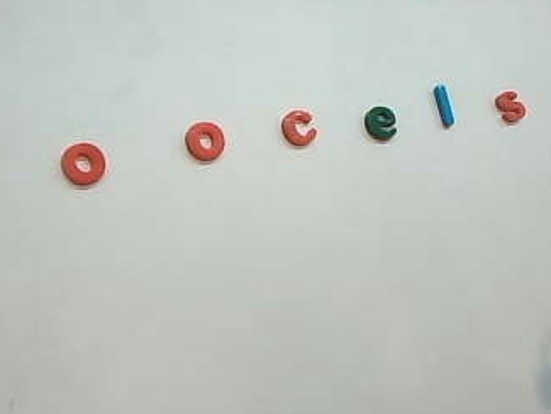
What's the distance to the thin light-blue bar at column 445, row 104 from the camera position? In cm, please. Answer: I'd say 55.5 cm.
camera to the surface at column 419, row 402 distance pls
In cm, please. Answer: It's roughly 48.1 cm from the lens.
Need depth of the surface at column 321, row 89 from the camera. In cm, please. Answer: It's about 52.7 cm away.
